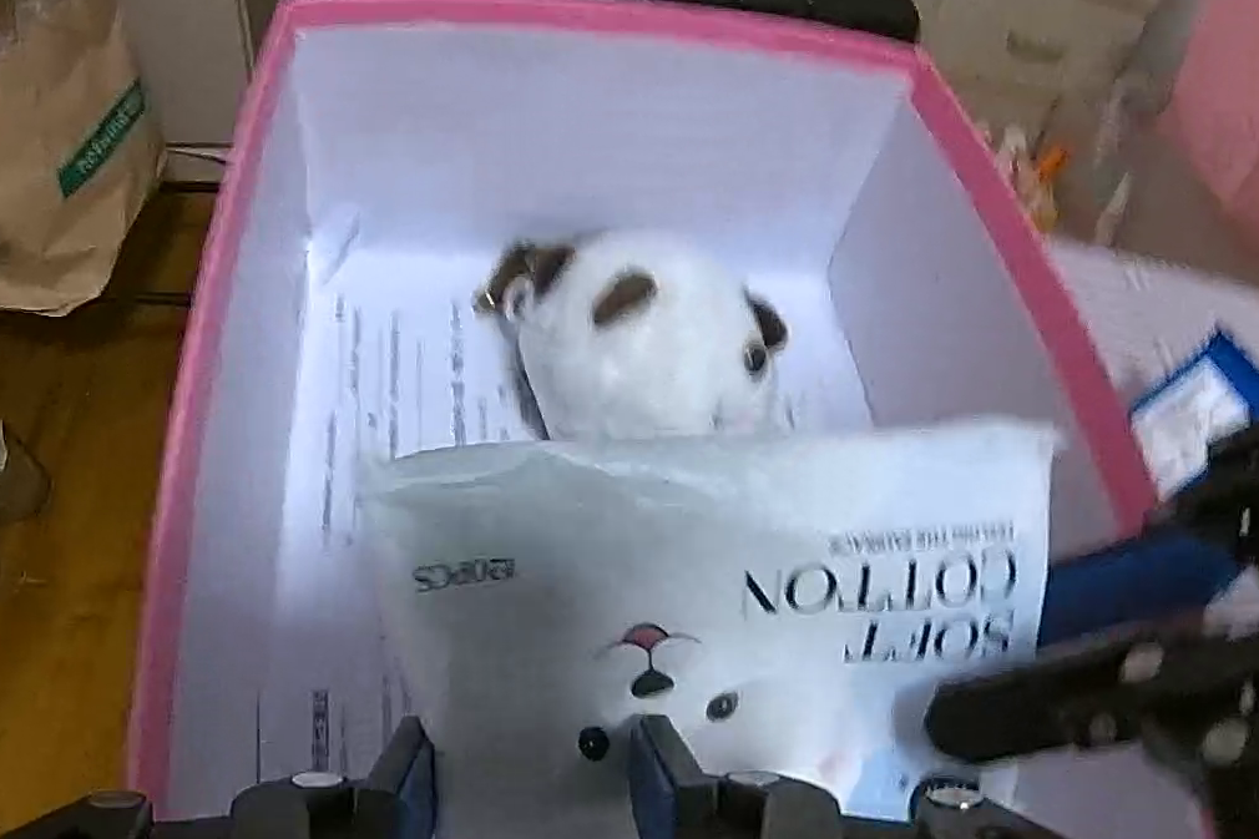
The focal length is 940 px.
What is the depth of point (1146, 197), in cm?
99.9
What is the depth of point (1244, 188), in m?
0.760
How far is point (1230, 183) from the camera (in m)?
0.782
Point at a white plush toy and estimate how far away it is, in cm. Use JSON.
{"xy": [636, 334], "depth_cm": 24.0}
